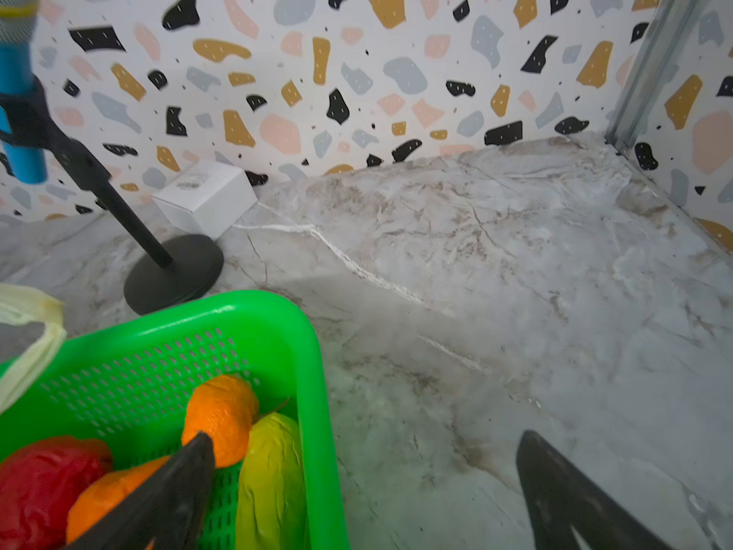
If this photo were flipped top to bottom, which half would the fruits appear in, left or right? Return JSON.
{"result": "left"}

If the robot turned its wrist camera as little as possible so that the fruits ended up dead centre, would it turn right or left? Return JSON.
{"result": "left"}

